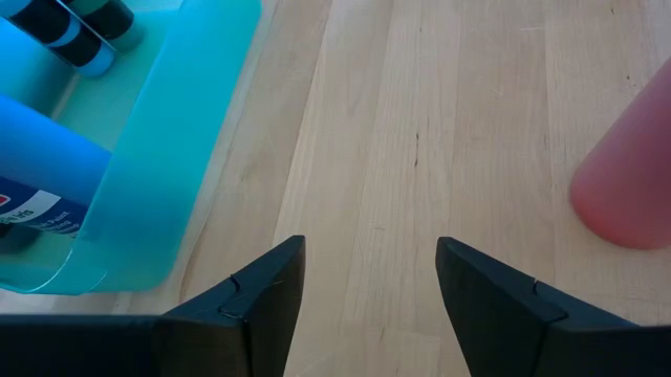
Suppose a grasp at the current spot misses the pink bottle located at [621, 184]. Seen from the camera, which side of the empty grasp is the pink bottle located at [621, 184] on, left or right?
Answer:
Right.
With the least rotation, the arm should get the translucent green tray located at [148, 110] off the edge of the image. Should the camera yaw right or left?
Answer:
Right.
